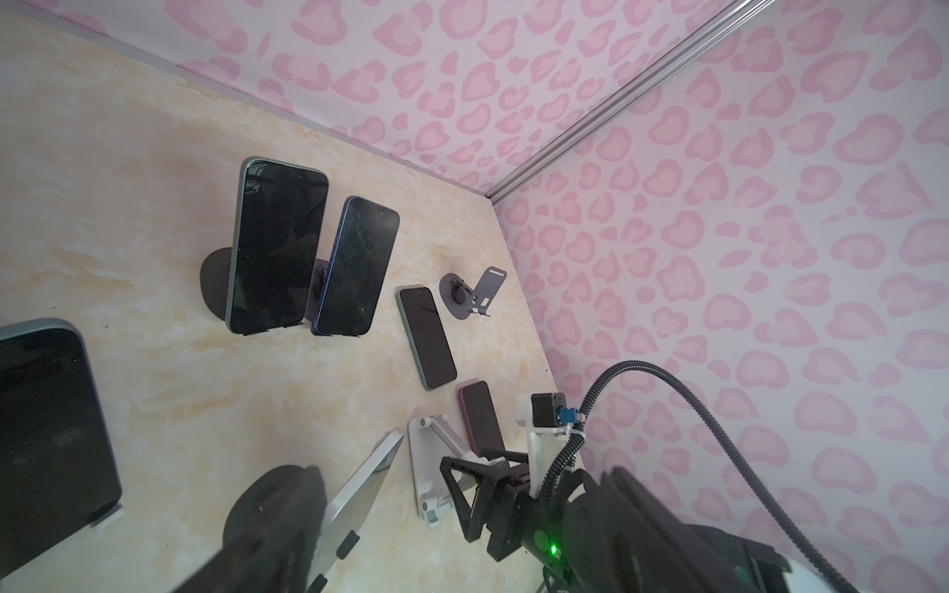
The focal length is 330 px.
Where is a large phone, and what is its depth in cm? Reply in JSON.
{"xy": [367, 231], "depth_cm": 36.8}
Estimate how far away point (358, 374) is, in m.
0.406
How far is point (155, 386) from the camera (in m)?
0.268
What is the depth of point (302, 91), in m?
0.480
